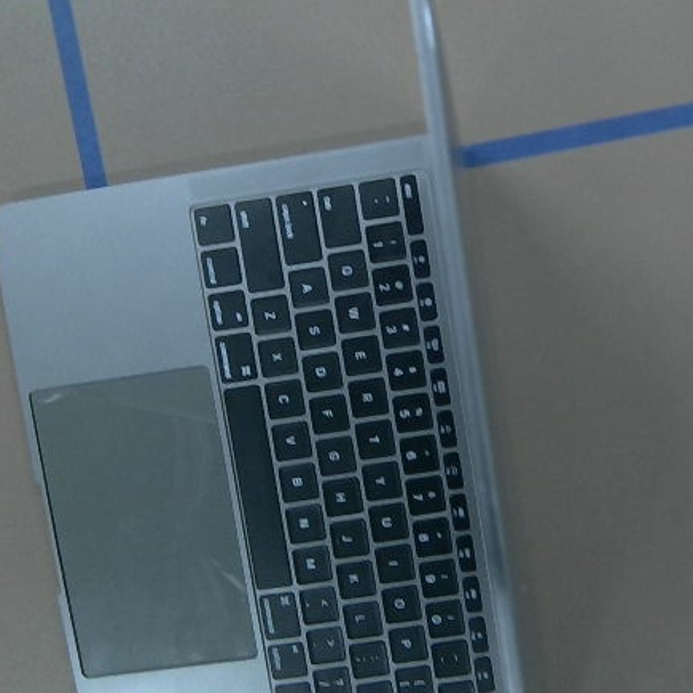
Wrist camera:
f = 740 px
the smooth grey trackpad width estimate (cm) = 8.5
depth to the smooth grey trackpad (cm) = 34.5
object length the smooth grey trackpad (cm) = 13.8
